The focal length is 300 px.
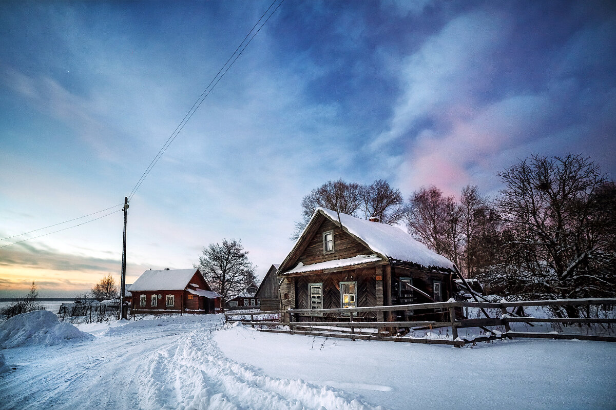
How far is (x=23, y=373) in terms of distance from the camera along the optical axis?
7.75m

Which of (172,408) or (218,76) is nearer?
(172,408)

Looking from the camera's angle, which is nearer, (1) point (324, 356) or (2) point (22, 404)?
(2) point (22, 404)

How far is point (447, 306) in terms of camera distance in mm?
8219

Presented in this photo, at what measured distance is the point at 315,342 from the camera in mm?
10320

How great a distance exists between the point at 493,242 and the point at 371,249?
5754 mm

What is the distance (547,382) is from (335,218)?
1263 cm

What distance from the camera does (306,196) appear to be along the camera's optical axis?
38.5m

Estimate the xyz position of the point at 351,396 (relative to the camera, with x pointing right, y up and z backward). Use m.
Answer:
(0.62, -2.73, -4.28)

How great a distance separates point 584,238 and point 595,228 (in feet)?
1.69

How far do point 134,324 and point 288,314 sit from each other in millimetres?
14358

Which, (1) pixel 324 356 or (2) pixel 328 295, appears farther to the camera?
(2) pixel 328 295

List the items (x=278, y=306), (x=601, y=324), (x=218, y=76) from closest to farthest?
1. (x=601, y=324)
2. (x=218, y=76)
3. (x=278, y=306)

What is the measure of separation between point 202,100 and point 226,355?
10022mm

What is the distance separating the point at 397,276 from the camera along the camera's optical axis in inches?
592

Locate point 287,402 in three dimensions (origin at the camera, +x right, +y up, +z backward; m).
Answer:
(-0.29, -2.86, -4.36)

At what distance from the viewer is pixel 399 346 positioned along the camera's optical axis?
8305 mm

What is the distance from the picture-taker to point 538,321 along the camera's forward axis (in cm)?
830

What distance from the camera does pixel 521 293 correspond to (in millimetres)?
12484

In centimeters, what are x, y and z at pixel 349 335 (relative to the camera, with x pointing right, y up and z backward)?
(144, -448, -1030)

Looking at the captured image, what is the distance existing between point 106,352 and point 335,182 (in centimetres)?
2915

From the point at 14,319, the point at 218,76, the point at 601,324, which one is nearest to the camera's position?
the point at 601,324

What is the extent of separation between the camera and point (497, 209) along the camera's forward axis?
1429 cm
